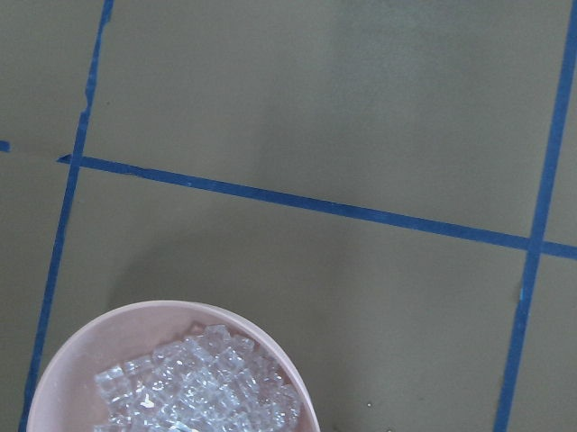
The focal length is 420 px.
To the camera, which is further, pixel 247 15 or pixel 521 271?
pixel 247 15

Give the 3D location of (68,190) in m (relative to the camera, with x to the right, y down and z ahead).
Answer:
(-0.206, -0.023, 0.390)

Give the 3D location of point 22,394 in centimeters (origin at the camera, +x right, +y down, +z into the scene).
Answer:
(-25.1, 16.9, 38.9)

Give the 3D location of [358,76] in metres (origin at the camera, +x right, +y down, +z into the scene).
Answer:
(0.059, -0.118, 0.355)

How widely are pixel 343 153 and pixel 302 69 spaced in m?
0.082

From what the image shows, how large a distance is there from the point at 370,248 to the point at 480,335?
11.0 centimetres

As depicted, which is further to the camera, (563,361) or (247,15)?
(247,15)

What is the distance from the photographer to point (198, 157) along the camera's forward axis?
37.2cm

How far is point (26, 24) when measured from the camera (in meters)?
0.403

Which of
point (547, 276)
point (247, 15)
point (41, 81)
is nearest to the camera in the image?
point (547, 276)

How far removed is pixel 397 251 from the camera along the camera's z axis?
345 mm

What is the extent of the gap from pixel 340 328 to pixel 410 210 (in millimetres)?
115

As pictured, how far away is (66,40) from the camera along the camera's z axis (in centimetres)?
39.6

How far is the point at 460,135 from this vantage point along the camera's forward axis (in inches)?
13.45

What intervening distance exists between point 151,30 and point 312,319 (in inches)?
11.79

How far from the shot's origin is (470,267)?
0.337m

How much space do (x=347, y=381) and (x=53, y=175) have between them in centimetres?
32.6

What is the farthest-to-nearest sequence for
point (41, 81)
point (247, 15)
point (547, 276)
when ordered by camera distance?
1. point (41, 81)
2. point (247, 15)
3. point (547, 276)

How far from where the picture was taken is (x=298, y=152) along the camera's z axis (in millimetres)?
360

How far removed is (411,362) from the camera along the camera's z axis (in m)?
0.340

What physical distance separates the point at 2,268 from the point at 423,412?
0.402m

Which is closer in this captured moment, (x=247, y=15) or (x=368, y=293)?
(x=368, y=293)

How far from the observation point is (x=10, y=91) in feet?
1.320
